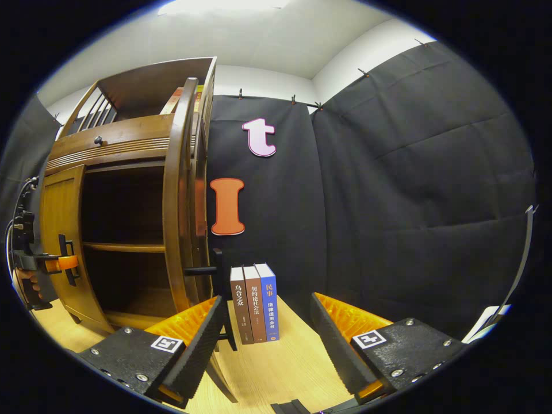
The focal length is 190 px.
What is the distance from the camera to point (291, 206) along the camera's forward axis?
1.028m

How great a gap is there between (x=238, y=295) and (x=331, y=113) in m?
1.274

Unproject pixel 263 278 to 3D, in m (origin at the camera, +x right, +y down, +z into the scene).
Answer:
(-0.032, 0.214, 0.455)

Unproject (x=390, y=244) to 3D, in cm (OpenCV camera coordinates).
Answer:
(49.9, 17.5, 67.0)

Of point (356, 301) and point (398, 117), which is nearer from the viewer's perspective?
point (398, 117)

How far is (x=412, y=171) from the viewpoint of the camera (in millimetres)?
596

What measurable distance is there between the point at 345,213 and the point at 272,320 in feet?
2.323

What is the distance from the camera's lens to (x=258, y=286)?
452 mm

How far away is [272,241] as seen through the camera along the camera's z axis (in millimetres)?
978

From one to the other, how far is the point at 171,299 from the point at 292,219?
2.512ft

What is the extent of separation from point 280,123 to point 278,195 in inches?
22.53

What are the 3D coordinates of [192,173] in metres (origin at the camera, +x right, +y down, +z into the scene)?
(-0.194, -0.091, 0.393)

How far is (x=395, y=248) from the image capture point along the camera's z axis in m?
0.645

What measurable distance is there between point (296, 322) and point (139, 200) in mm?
877

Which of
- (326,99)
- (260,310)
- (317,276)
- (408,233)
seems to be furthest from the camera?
(326,99)

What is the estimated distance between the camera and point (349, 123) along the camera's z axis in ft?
3.022

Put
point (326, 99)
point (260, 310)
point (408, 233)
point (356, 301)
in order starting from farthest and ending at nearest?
point (326, 99)
point (356, 301)
point (408, 233)
point (260, 310)

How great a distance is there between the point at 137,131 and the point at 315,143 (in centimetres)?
103.4

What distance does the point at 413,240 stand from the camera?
0.575 metres

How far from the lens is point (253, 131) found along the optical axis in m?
1.041

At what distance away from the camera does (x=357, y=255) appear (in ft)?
2.714

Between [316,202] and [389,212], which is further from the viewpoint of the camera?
[316,202]

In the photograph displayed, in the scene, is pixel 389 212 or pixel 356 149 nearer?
pixel 389 212
